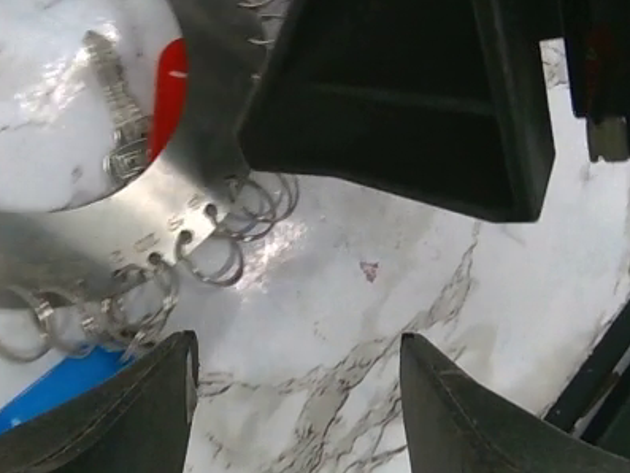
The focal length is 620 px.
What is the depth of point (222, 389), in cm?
20.5
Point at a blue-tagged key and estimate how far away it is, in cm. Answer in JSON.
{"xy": [76, 375], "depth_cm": 18.1}
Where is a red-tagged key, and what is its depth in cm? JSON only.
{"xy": [172, 69], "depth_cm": 18.8}
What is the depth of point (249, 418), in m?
0.210
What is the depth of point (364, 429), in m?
0.229
